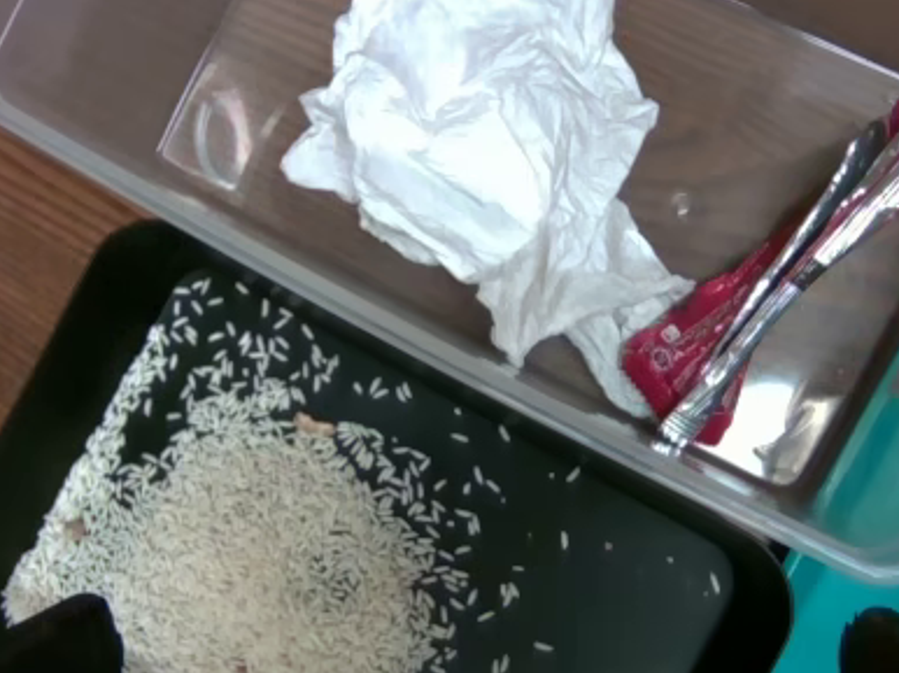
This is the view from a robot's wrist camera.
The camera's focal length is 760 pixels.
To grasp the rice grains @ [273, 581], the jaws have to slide left.
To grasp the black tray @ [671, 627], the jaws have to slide right.
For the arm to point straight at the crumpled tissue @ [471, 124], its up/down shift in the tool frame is 3 centimetres up.
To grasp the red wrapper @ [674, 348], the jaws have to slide right.
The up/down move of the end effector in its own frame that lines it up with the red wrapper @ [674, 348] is 4 centimetres down.
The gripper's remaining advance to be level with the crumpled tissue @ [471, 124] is 21 centimetres.
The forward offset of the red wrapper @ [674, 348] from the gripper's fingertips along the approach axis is 17 centimetres.
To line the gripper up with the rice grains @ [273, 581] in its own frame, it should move 8 centimetres left and 13 centimetres down.
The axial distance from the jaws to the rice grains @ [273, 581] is 16 centimetres.
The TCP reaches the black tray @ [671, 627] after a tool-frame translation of 7 centimetres right, 13 centimetres down and 14 centimetres forward.
